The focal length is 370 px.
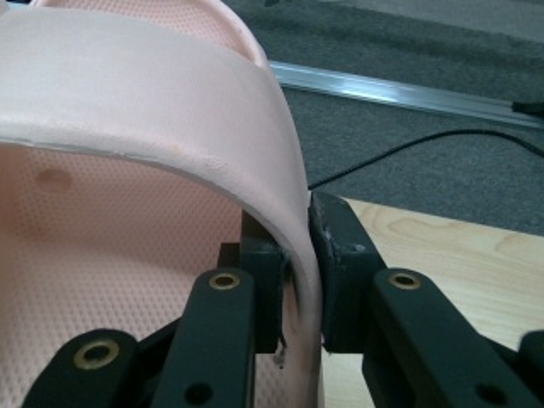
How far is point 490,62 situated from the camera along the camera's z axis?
4.049 ft

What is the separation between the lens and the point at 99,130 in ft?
0.213

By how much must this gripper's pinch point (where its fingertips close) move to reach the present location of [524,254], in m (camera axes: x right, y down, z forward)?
(0.212, 0.037, 0.210)

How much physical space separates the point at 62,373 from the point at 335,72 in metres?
1.257

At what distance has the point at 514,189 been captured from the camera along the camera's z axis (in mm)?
1065

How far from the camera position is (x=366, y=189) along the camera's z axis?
1053 millimetres

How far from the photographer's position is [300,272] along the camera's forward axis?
0.265ft

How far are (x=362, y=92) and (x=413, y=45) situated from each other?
279 mm

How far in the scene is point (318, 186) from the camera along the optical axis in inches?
41.73

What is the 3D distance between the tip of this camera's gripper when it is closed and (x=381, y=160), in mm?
1037

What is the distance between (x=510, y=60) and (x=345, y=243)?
4.853 feet

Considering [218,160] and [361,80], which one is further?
[361,80]

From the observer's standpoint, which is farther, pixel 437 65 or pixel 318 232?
pixel 437 65

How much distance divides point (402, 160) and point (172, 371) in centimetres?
112.3

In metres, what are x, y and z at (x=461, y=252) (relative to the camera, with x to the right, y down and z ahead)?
(0.163, 0.042, 0.322)

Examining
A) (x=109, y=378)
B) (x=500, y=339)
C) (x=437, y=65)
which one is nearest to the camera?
(x=109, y=378)

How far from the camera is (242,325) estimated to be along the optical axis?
6.0 cm

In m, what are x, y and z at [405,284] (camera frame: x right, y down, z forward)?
(0.026, 0.016, 0.072)

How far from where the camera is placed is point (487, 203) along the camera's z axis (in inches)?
41.24

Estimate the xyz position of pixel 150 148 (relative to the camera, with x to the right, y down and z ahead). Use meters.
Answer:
(-0.022, -0.010, 0.067)

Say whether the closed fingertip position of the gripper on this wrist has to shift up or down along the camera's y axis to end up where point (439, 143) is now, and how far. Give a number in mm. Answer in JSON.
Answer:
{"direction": "up", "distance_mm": 187}

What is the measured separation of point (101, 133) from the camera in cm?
6.5

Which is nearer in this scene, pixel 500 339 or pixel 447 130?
pixel 500 339

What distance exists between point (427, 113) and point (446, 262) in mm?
959

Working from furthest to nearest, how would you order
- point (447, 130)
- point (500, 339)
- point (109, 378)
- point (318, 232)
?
point (447, 130) → point (500, 339) → point (318, 232) → point (109, 378)

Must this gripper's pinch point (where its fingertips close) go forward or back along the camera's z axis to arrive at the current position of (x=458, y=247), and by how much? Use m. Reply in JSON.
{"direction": "forward", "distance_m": 0.211}

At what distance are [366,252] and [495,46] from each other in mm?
1495
